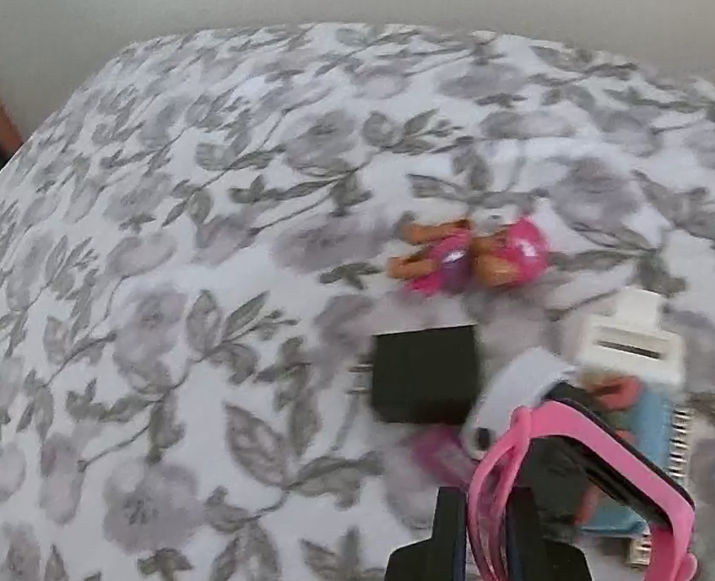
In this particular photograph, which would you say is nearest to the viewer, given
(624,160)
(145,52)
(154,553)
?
(154,553)

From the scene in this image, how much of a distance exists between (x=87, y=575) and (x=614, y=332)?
12.70 inches

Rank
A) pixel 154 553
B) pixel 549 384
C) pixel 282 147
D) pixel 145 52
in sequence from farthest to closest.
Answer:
pixel 145 52
pixel 282 147
pixel 154 553
pixel 549 384

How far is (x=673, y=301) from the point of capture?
0.248m

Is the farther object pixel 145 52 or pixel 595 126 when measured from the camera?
pixel 145 52

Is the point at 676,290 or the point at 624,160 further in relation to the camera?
the point at 624,160

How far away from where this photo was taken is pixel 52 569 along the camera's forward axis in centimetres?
25.0

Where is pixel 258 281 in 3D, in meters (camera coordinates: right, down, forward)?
(-0.063, -0.007, 0.328)

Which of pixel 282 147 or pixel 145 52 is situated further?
pixel 145 52

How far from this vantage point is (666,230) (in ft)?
0.898

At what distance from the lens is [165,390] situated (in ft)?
0.980

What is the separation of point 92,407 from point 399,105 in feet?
1.045

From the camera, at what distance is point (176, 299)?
1.112 ft

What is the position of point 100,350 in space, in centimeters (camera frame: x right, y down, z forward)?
(-18.4, 3.4, 33.4)

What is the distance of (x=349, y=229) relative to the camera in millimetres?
328

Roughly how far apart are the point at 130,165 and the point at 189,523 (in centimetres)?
35.3

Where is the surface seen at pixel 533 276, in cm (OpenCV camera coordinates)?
(9.3, -0.9, 26.6)

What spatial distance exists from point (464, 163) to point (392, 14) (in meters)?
0.285

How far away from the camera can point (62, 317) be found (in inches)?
14.50

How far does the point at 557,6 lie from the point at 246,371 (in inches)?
16.69

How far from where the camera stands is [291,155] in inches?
15.68

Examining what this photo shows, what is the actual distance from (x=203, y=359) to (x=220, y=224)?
111 mm

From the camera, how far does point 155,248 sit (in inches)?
14.86
